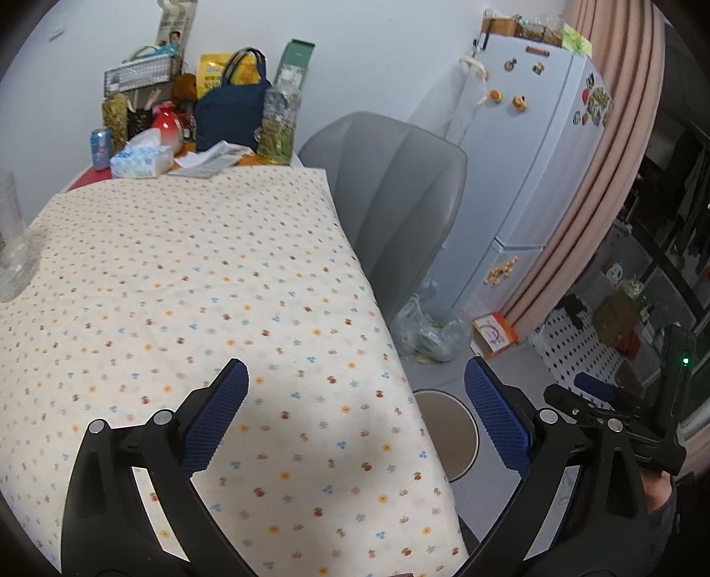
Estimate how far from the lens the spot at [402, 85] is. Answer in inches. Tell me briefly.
The spot at [402, 85] is at a depth of 35.0 in.
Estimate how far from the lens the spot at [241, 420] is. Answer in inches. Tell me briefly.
The spot at [241, 420] is at a depth of 7.5 in.
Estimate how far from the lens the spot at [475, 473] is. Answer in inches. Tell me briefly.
The spot at [475, 473] is at a depth of 32.3 in.
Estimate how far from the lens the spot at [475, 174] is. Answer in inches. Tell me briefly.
The spot at [475, 174] is at a depth of 38.9 in.
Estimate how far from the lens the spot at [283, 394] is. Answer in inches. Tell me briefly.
The spot at [283, 394] is at a depth of 8.6 in.
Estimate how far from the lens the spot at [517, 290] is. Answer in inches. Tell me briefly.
The spot at [517, 290] is at a depth of 51.5 in.
